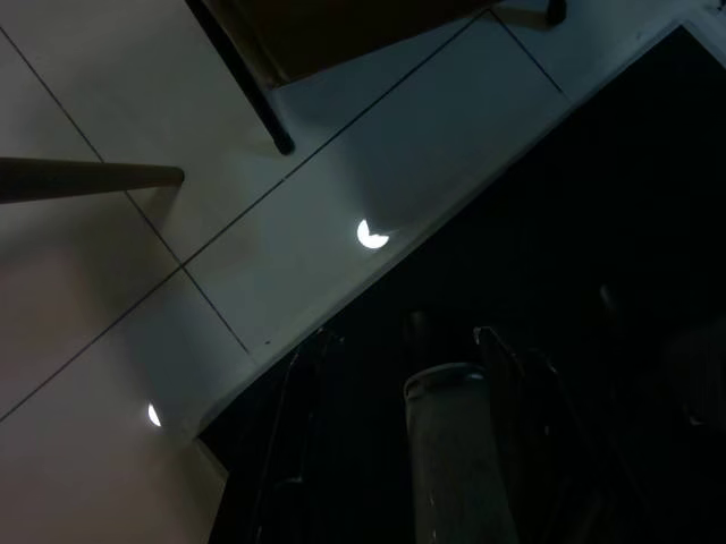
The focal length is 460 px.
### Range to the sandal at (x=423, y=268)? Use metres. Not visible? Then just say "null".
null

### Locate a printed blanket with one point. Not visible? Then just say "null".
null

### How far back from the lens is the surface at (x=128, y=214)? Use metres.
Around 0.720 m.

### In this picture, how far from the camera is the surface at (x=601, y=62)? Use metres.
Around 0.653 m.

